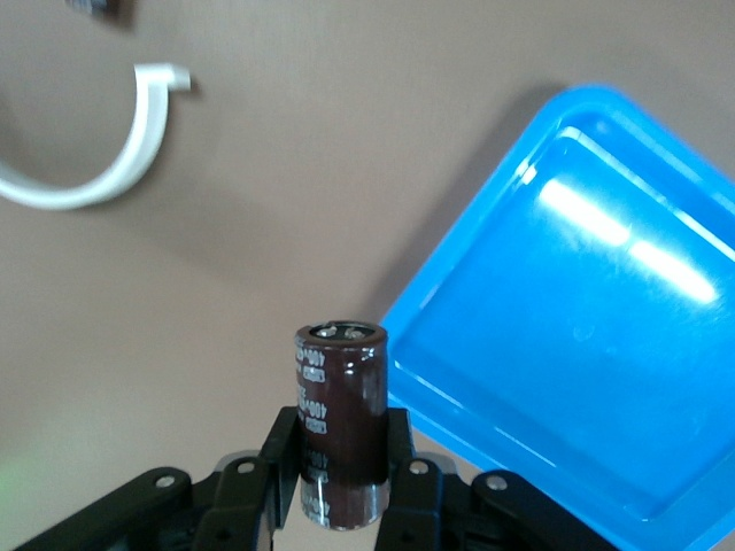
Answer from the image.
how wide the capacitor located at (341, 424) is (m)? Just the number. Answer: 0.028
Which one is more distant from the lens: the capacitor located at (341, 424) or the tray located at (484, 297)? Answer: tray
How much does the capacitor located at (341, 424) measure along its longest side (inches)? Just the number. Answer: 2.6
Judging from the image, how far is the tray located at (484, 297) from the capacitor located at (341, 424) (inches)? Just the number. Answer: 8.7
